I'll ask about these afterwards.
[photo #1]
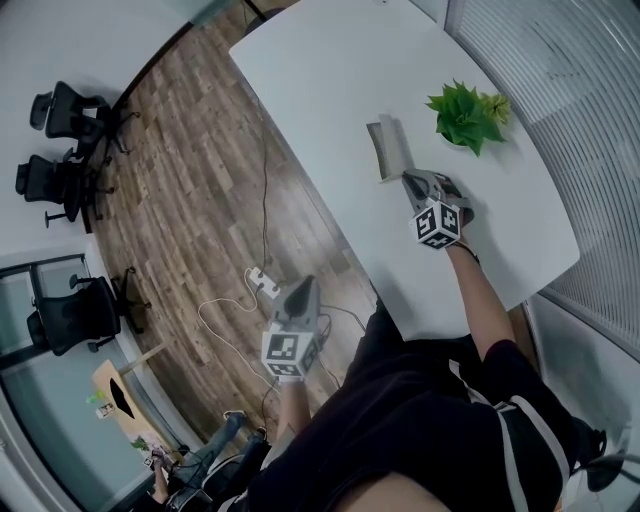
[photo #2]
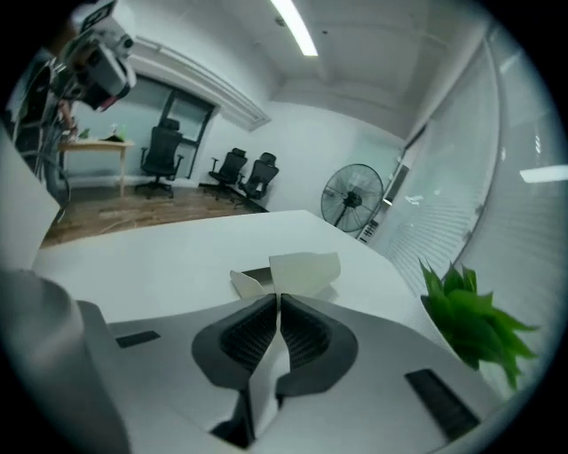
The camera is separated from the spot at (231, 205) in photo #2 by 2.62m.
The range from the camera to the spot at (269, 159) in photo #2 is 2.20m.
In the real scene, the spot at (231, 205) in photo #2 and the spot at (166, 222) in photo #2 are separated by 1.37m, point to point.
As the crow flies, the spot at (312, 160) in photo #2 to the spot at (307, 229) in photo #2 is 2.24m.
